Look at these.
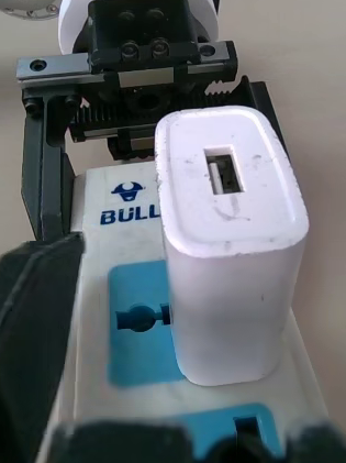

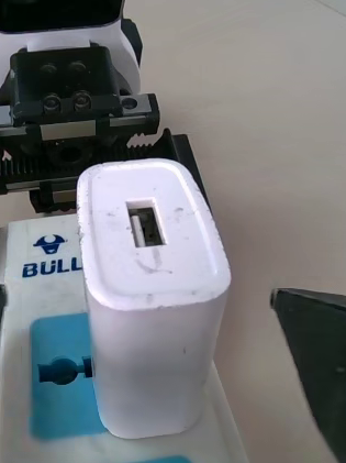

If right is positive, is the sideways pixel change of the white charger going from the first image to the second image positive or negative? negative
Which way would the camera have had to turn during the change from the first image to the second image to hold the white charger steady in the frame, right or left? left
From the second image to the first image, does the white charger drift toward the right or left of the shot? right
